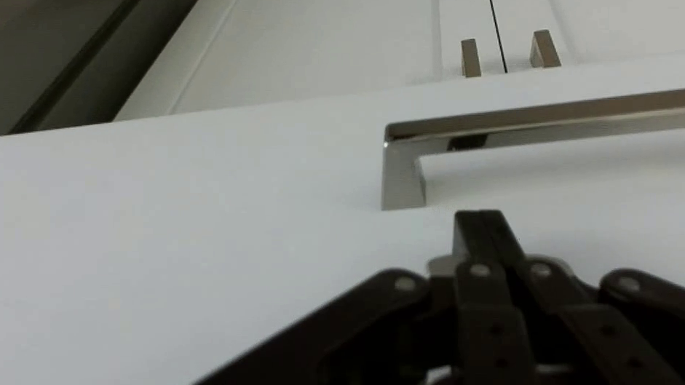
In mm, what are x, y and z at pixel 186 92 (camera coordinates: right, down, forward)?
(-166, -107, 587)

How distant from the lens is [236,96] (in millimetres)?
561

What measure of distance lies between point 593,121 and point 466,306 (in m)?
0.12

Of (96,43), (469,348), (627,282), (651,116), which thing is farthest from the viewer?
(96,43)

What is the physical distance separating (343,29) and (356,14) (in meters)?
0.04

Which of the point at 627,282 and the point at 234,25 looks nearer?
the point at 627,282

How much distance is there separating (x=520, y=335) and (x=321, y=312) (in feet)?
0.13

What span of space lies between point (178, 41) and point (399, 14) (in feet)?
0.92

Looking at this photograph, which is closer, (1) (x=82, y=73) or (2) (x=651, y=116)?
(2) (x=651, y=116)

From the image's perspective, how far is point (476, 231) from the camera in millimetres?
149

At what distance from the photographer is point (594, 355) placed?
88mm

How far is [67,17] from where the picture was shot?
582mm

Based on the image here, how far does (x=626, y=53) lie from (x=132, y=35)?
56.8cm

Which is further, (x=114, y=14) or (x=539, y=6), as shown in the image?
(x=114, y=14)

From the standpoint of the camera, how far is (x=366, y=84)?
527 mm

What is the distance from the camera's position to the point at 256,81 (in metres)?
0.57

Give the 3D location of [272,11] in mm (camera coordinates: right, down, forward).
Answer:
(-90, -236, 701)

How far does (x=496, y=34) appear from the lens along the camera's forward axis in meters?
0.53

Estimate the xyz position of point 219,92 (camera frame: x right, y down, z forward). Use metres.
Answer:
(-0.129, -0.107, 0.576)

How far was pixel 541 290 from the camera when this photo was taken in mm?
116

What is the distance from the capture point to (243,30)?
677 millimetres

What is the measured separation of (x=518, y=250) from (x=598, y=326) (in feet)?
0.14

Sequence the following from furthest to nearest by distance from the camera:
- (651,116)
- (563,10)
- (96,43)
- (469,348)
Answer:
(96,43) → (563,10) → (651,116) → (469,348)
